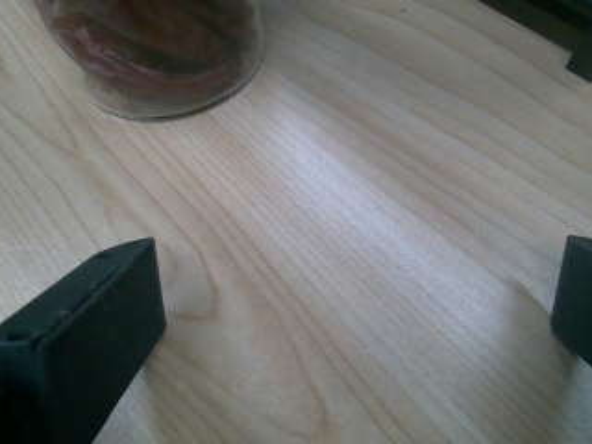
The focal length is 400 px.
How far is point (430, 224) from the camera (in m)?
0.107
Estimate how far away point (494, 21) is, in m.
0.144
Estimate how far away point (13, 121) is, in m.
0.125
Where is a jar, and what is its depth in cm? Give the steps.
Location: (167, 52)
Endpoints: (74, 59), (259, 59)
Size in pixels = 259 - 74 = 185 px
True size: about 5.3 cm
Depth = focal length * true size / size in pixels = 400 * 5.3 / 185 = 11.5 cm
